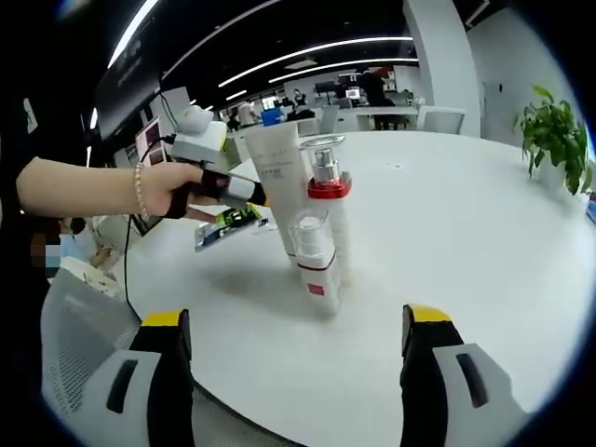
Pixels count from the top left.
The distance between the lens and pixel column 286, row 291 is 24.6 centimeters.
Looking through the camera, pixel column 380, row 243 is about 27.3 centimeters away.
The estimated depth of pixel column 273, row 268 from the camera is 28.6 centimeters.
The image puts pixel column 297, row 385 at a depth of 14.1 centimeters.
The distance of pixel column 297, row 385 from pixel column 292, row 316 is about 8.5 centimeters.
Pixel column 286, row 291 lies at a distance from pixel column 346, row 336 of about 10.1 centimeters.
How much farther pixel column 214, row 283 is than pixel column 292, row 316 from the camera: 7.3 centimeters.
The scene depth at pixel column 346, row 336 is 17.4 centimeters.
